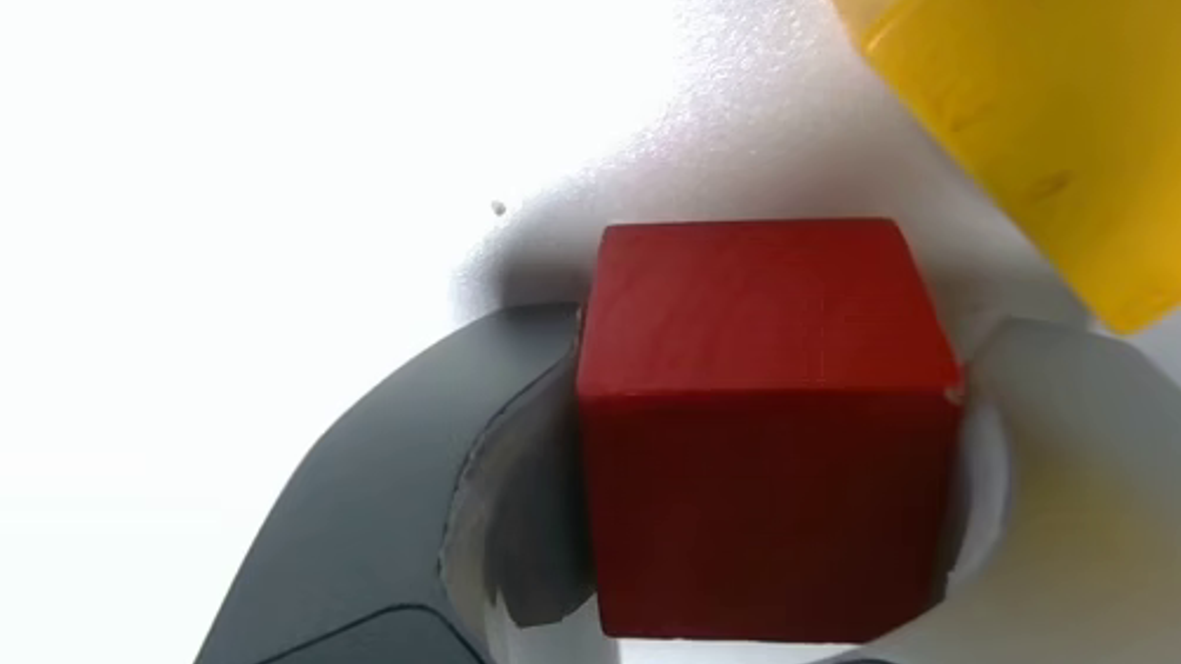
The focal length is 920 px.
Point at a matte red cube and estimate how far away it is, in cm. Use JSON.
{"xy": [761, 420], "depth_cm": 9.6}
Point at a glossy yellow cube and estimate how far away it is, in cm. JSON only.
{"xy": [1092, 43], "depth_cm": 7.1}
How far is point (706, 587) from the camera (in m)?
0.111
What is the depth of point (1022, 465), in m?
0.080
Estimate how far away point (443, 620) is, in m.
0.075
